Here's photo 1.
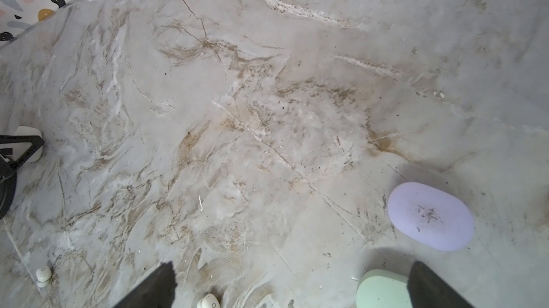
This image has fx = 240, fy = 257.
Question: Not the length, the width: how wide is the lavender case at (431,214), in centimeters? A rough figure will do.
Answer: 4 cm

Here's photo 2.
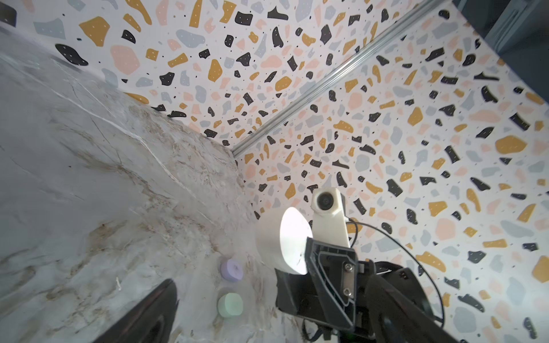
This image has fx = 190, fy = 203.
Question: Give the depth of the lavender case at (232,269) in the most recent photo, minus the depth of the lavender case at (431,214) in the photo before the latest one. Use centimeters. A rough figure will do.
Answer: 27 cm

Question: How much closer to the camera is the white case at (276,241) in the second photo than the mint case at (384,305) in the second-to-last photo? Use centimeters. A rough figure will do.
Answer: 6 cm

